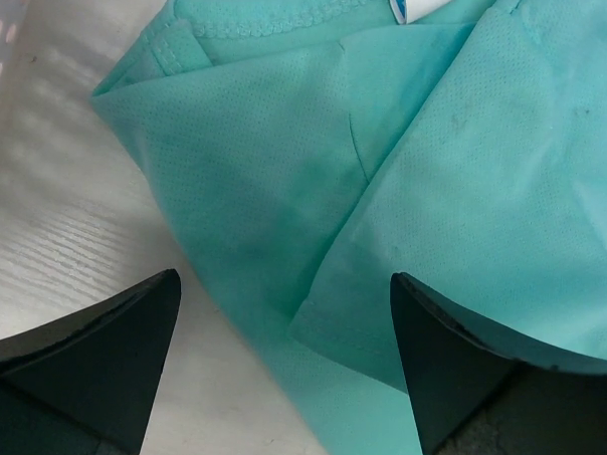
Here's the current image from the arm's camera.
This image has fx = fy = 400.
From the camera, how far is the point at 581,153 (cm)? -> 17.4 cm
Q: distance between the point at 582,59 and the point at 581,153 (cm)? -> 3.9 cm
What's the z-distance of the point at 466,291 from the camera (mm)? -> 175 mm
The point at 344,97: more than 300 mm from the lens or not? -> no
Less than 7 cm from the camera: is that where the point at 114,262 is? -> no
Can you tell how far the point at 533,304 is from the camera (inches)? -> 7.3 in
